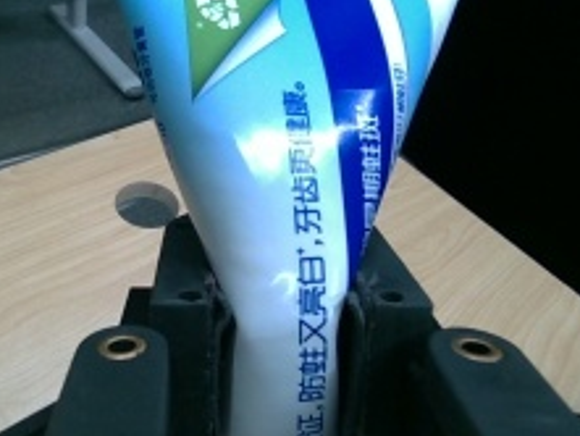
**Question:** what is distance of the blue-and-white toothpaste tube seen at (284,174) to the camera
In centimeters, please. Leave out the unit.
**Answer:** 8.1

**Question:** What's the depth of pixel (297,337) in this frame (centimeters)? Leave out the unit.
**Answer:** 8.4

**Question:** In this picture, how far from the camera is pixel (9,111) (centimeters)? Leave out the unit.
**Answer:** 137.0

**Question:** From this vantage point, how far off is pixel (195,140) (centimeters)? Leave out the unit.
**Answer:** 8.0

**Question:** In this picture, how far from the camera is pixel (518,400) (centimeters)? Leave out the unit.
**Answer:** 6.6

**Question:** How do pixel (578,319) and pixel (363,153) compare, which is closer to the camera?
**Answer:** pixel (363,153)

